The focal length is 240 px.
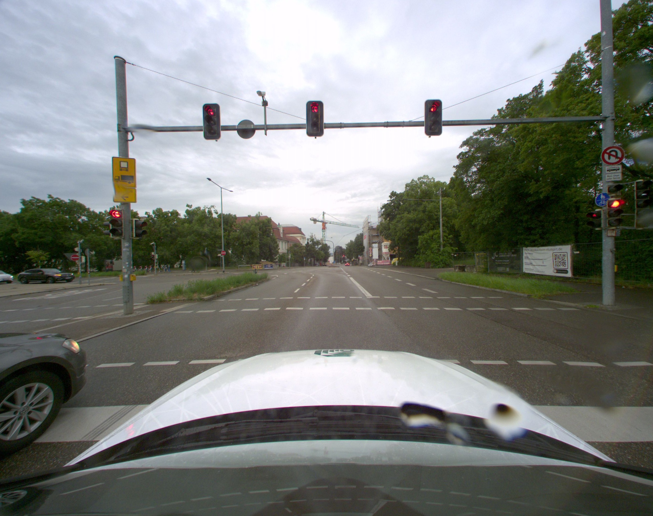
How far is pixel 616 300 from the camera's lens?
805 cm

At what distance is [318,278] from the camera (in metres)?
19.9

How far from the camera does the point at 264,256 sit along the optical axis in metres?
60.1

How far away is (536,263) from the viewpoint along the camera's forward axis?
15.7m

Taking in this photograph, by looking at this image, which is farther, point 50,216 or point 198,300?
point 50,216

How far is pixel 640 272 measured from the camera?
10.7 metres

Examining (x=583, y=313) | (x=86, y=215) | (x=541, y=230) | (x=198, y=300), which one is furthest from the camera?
(x=86, y=215)

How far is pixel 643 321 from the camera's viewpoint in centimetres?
584

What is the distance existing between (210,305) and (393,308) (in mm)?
6314

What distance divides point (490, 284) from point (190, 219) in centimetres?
6280

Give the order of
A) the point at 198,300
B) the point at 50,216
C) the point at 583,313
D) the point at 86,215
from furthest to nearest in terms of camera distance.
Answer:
1. the point at 86,215
2. the point at 50,216
3. the point at 198,300
4. the point at 583,313

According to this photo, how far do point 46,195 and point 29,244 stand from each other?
1421 centimetres

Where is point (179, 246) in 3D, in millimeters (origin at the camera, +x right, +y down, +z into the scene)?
(-31355, -2107, 50627)

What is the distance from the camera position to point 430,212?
37.1 m

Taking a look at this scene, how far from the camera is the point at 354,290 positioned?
11630mm

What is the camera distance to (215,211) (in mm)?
52877

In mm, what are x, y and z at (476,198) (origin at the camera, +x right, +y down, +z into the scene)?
(10654, -4196, 17941)

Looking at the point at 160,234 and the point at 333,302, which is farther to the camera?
the point at 160,234

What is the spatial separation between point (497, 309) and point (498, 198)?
10411 mm

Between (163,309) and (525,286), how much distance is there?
14.2 meters

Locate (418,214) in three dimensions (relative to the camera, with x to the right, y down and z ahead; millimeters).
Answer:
(13648, -6430, 38110)

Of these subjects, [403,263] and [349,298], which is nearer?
[349,298]

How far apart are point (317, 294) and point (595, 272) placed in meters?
15.7
